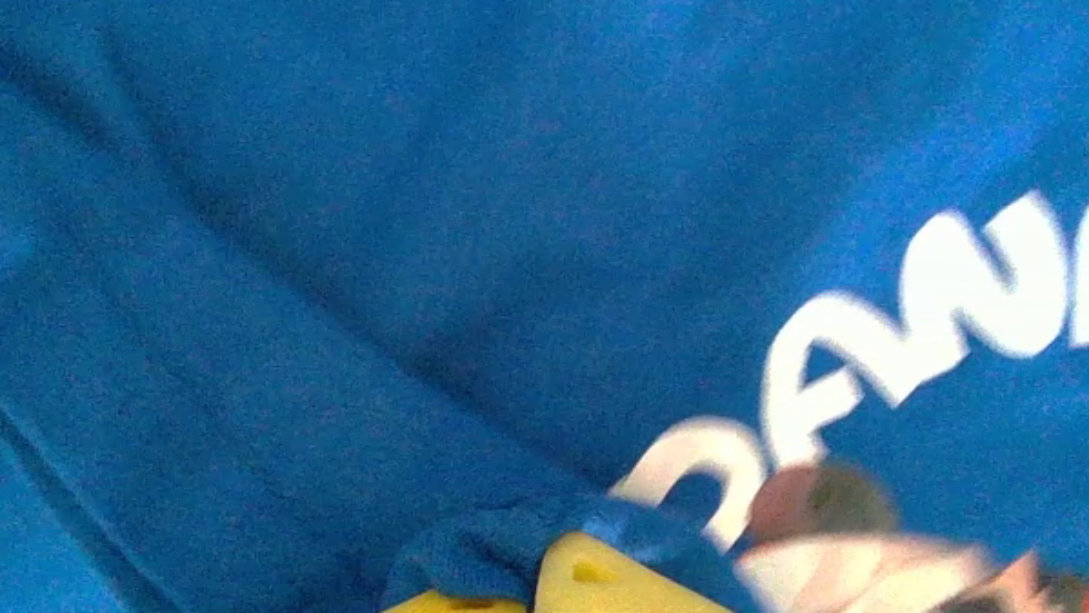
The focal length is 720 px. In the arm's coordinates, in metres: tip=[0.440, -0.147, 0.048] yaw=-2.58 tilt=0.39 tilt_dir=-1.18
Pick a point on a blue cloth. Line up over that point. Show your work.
Blue cloth: at (495, 537)
Going straight down, the gripper lands at: (524, 529)
Error right in the image ≈ -0.004 m
Error up in the image ≈ 0.006 m
Image right, in the arm's axes = (cos(yaw), sin(yaw)) = (cos(-2.58), sin(-2.58)) = (-0.846, -0.533)
Image up, in the arm's axes = (-sin(yaw), cos(yaw)) = (0.533, -0.846)
Move = error right · image right + error up · image up = -0.004 · (-0.846, -0.533) + 0.006 · (0.533, -0.846) = (0.007, -0.003) m
New position = tip + move = (0.440, -0.147) + (0.007, -0.003) = (0.447, -0.150) m
Distance to move = √(0.007² + (-0.003)²) = 0.008 m
Lined up already (within 0.02 m)? 0.008 < 0.02, so yes
